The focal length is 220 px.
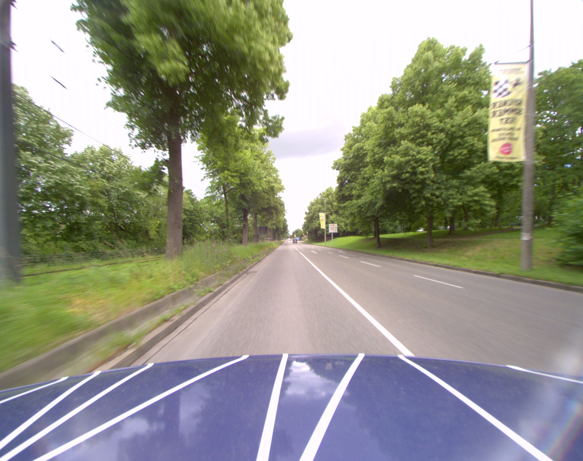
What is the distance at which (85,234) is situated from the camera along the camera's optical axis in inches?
806

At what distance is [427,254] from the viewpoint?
17003mm

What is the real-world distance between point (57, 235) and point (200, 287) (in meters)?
26.7

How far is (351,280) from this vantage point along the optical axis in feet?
27.9

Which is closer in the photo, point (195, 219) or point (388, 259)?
point (388, 259)

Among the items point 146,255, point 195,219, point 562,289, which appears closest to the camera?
point 562,289

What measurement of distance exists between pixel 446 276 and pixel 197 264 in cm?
973

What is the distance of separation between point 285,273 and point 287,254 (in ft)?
41.6

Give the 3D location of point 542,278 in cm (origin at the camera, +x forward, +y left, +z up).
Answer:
(762, -833, -160)

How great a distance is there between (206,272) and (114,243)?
24.9 m

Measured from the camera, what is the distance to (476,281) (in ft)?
27.6

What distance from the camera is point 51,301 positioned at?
13.2 ft

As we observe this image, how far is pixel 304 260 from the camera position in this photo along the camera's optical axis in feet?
55.5

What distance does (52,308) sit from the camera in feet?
11.7

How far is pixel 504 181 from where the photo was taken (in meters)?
14.3

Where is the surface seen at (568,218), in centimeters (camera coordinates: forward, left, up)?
(904, -1074, 45)

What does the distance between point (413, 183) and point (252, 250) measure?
13.4 meters

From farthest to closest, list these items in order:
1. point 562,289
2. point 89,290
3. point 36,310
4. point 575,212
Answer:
point 575,212 > point 562,289 > point 89,290 > point 36,310

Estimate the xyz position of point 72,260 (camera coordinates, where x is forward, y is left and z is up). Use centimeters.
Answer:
(1957, 1965, -267)

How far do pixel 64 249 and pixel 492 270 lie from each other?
3015 centimetres

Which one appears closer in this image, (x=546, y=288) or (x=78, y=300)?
(x=78, y=300)

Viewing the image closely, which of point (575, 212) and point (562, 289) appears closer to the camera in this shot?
point (562, 289)

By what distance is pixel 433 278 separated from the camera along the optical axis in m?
8.80
